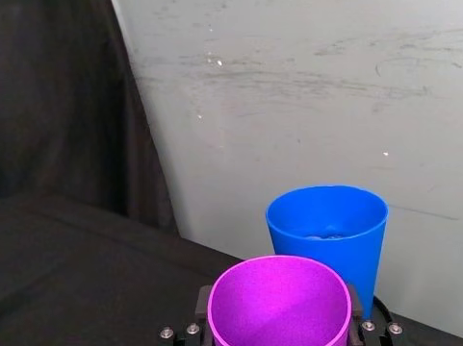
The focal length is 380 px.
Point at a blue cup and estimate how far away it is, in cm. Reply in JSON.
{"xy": [332, 225], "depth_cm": 23.4}
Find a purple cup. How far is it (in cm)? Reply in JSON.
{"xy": [279, 308], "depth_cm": 16.1}
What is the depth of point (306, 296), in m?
0.16
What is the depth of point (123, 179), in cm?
92.5
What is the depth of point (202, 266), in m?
0.46
